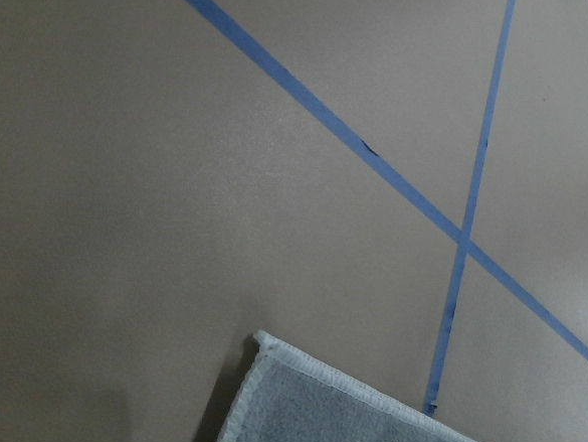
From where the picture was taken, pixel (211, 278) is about 18.9 centimetres away.
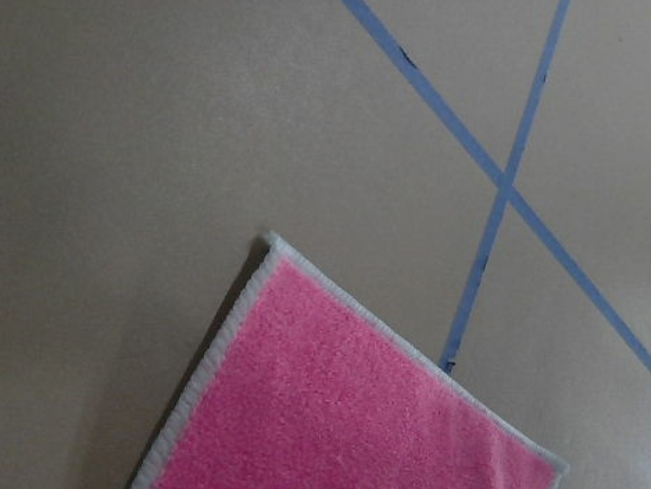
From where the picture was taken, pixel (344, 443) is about 26.3 centimetres away.
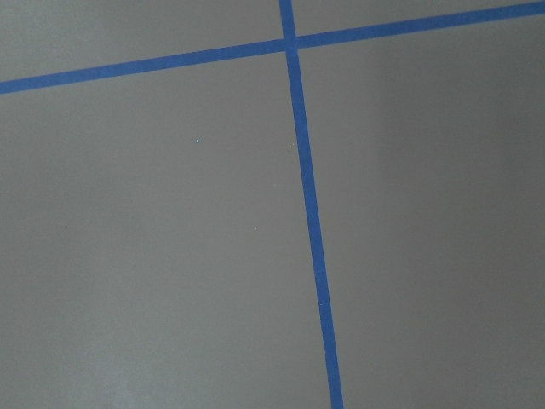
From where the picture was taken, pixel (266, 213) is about 32.9 centimetres away.
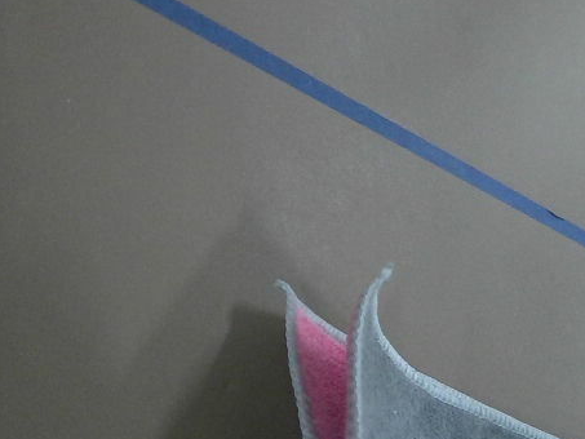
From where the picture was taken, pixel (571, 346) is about 31.2 centimetres away.
